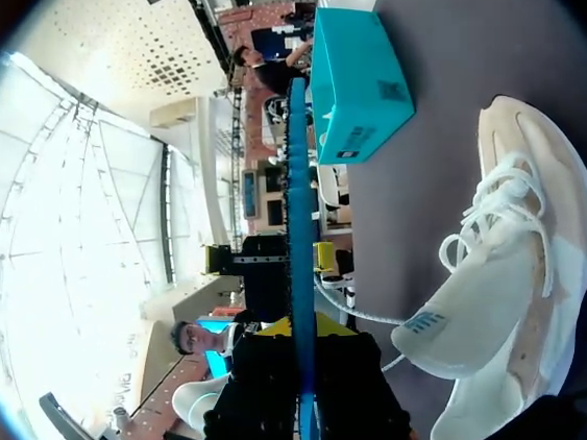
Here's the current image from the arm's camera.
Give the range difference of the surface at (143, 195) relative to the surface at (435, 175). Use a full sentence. Taking the surface at (435, 175) as the reference, the surface at (143, 195) is farther away by 6.15 m.
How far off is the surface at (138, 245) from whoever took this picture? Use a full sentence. The range from the camera to the surface at (138, 245) is 5.78 m.
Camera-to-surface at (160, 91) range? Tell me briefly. The surface at (160, 91) sits 5.81 m from the camera.
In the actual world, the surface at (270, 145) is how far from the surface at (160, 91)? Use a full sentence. The surface at (160, 91) lies at a distance from the surface at (270, 145) of about 4.77 m.
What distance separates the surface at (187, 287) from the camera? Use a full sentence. From the lens, the surface at (187, 287) is about 6.87 m away.
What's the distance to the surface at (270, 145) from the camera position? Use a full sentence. Seen from the camera, the surface at (270, 145) lies at a depth of 6.94 m.
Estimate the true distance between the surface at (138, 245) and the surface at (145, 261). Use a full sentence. Measured point to point, the surface at (138, 245) and the surface at (145, 261) are 0.66 m apart.
